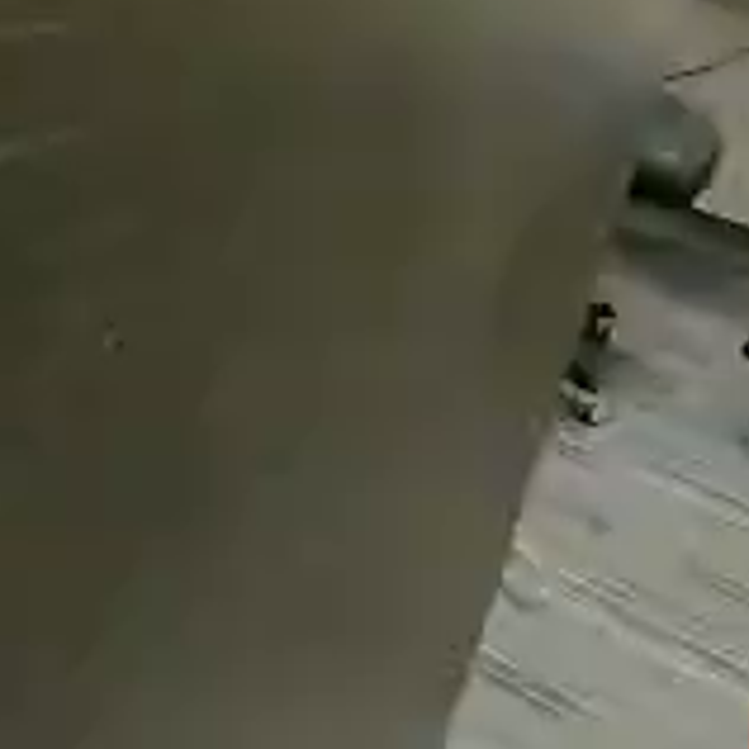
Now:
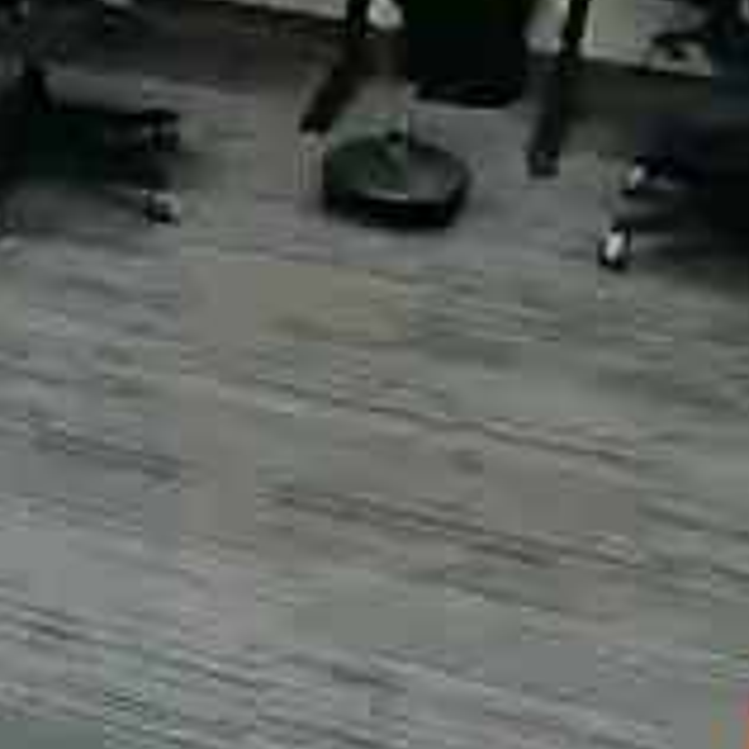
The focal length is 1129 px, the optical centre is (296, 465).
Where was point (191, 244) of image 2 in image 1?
[611, 455]
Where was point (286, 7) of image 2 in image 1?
out of view
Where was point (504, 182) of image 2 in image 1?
out of view
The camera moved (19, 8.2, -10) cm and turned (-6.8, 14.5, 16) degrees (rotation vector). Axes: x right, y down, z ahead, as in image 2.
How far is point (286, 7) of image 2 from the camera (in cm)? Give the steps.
In image 1: out of view, so can't triangulate
Estimated depth ≈ 316.3 cm
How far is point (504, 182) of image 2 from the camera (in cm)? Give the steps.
In image 1: out of view, so can't triangulate
Estimated depth ≈ 254.1 cm
